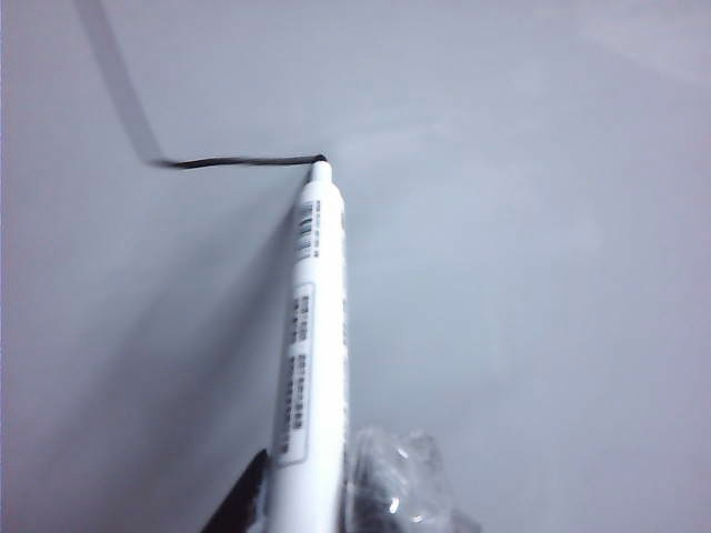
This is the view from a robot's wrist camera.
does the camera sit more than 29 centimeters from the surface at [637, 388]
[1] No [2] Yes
1
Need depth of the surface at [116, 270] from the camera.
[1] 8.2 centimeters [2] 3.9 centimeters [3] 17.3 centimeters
3
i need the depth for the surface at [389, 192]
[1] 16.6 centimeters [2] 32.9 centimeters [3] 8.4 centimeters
1
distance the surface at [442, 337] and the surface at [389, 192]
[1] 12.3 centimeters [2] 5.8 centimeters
2
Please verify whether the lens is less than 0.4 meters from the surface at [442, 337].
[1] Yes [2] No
1
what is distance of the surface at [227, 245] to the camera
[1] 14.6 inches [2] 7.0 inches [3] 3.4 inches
2
